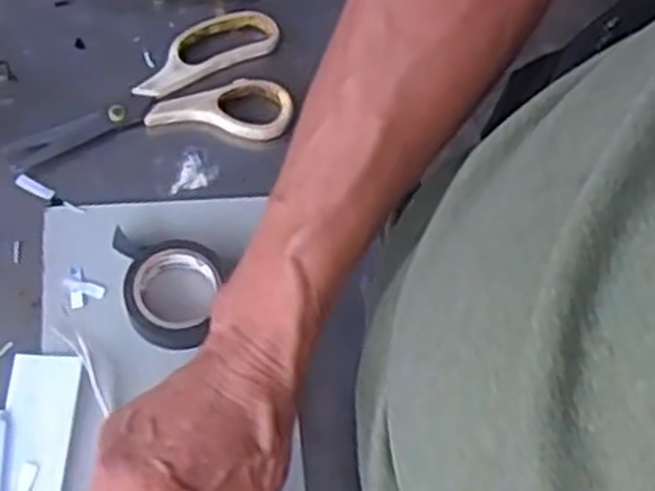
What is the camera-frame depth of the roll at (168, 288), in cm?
51.4
